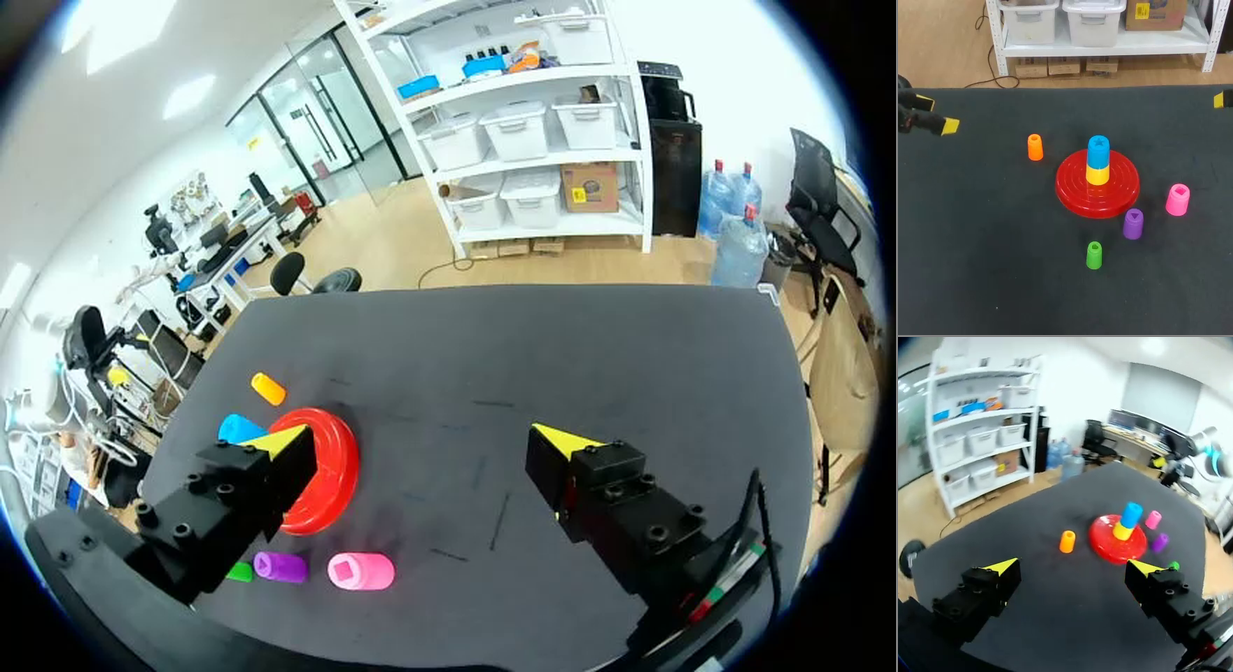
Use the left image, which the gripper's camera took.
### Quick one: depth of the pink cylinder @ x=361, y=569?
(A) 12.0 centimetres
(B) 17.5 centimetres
(B)

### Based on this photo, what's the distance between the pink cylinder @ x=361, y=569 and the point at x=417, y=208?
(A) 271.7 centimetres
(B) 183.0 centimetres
(A)

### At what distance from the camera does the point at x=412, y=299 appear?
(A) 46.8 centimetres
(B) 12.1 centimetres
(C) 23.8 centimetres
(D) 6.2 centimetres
(A)

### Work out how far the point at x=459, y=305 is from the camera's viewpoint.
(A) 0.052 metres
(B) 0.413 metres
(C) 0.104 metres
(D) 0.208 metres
(B)

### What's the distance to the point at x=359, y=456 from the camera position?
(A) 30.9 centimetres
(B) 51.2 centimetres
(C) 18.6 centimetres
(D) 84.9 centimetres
(A)

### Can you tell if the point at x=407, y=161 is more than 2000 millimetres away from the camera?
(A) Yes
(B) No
(A)

